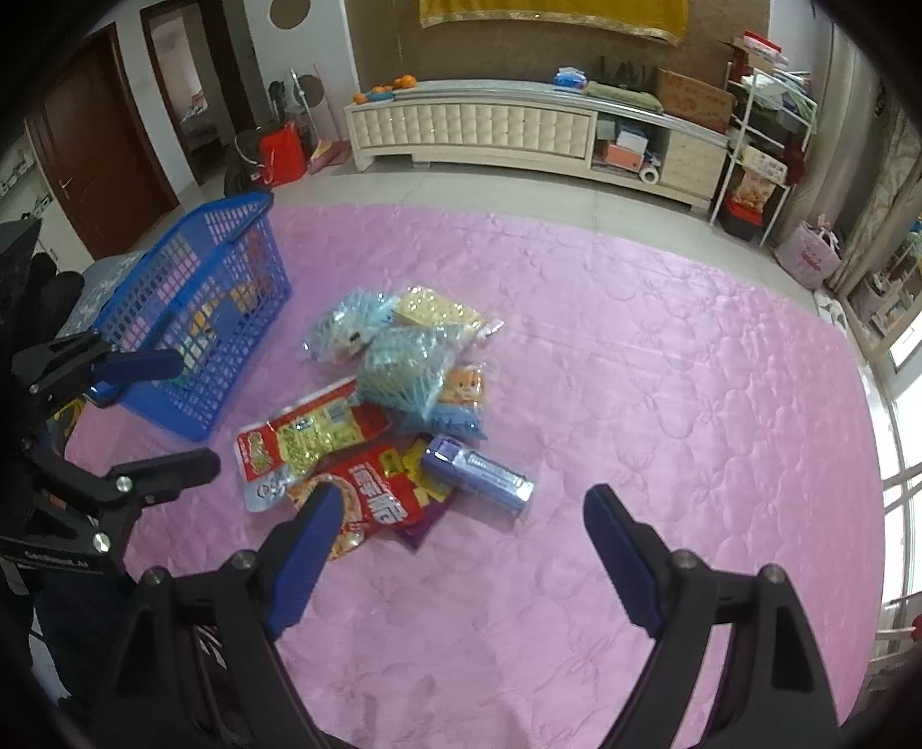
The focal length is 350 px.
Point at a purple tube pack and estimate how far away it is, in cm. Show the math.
Position in the image: (479, 473)
Opposite edges: (426, 447), (528, 502)
Size in pixels = sqrt((528 - 426)^2 + (502 - 447)^2) = 116 px
Actual size: about 7.4 cm
Distance = focal length * actual size / size in pixels = 350 * 7.4 / 116 = 22.3 cm
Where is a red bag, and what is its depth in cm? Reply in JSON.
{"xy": [283, 153], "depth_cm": 134.7}
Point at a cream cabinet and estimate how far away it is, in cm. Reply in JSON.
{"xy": [519, 127], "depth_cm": 111.2}
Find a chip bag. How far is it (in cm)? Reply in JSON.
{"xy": [375, 502], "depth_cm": 21.8}
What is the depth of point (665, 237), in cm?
104.5
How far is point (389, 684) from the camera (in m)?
0.161
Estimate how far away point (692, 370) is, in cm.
27.3
